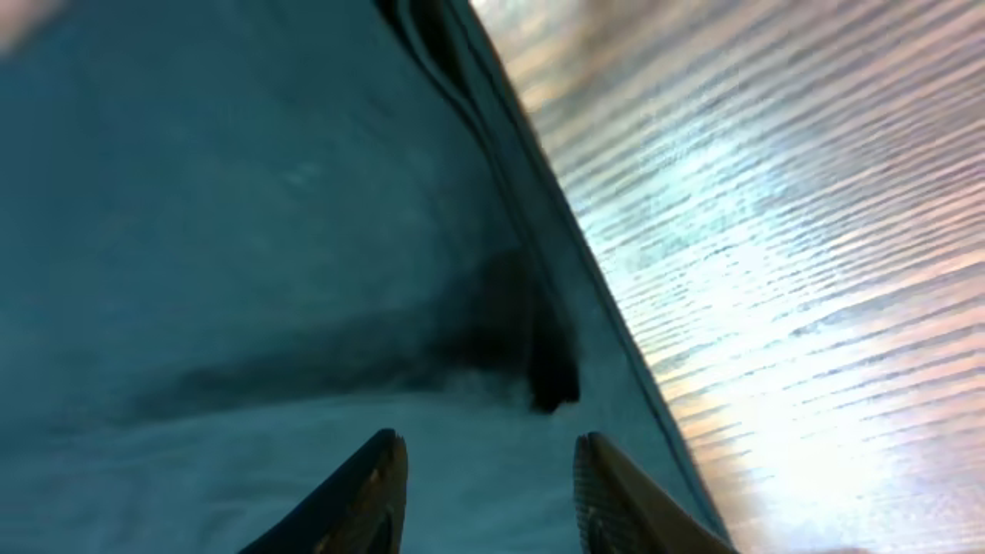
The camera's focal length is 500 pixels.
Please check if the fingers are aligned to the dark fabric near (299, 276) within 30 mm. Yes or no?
No.

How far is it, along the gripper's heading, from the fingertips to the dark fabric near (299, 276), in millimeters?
76 mm.

